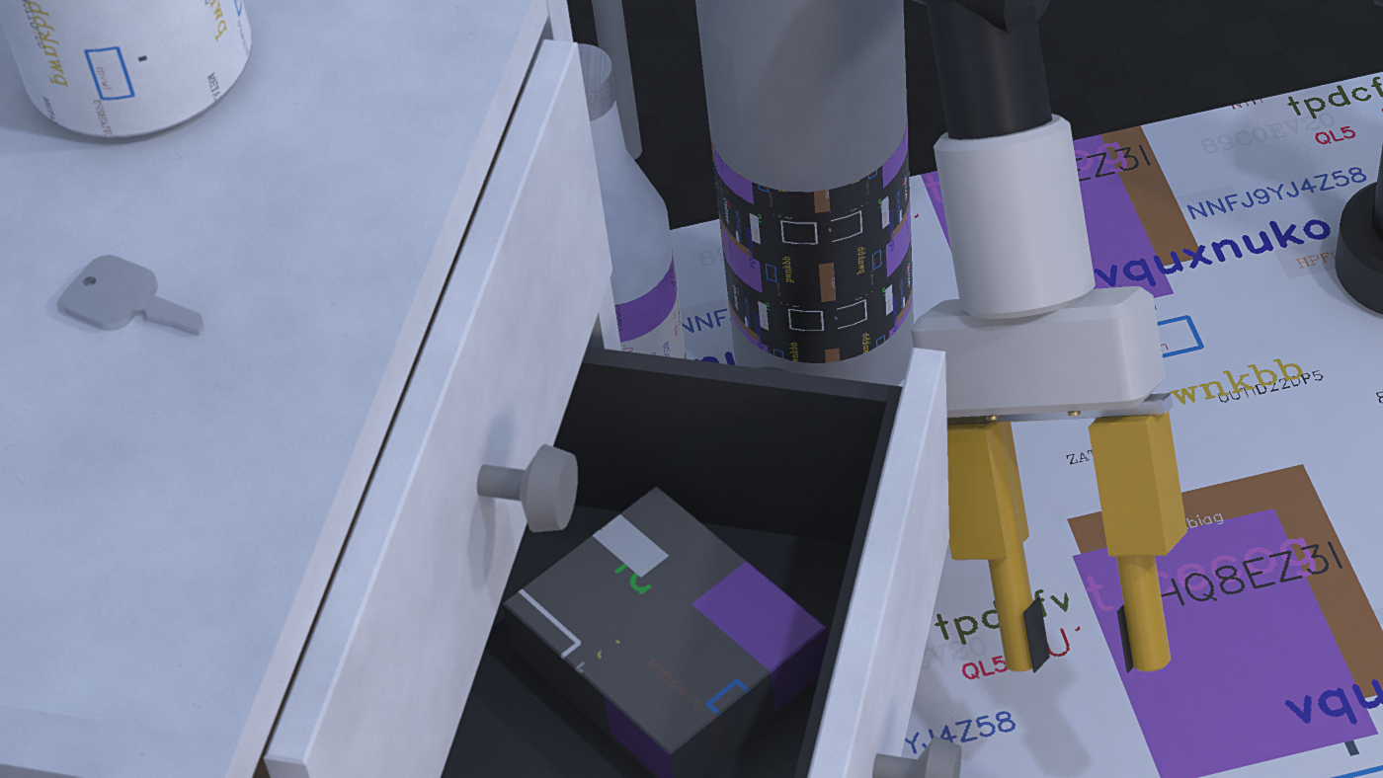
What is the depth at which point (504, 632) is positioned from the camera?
1.067 m

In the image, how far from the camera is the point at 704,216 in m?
2.715

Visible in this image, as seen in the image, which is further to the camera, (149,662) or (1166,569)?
(1166,569)

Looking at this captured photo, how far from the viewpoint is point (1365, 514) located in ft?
4.133

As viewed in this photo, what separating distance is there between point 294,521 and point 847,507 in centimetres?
33.8

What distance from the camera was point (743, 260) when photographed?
4.134 feet

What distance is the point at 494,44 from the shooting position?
2.921ft

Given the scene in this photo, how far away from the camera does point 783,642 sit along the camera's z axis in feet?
3.333

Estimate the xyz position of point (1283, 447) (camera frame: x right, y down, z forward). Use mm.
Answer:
(275, 27, 1288)

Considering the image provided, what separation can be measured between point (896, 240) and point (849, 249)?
0.031 metres

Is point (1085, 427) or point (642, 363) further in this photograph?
point (1085, 427)

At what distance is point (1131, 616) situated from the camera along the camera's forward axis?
1.085m

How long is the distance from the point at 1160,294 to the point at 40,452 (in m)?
0.700

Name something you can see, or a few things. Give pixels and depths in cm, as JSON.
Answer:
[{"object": "box", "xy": [667, 639], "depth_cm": 102.1}]

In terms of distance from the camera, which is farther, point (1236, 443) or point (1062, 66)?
point (1062, 66)

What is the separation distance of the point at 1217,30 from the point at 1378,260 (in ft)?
5.108

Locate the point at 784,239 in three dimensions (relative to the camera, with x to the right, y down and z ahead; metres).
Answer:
(0.041, -0.066, 1.230)

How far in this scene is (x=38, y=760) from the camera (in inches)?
28.61
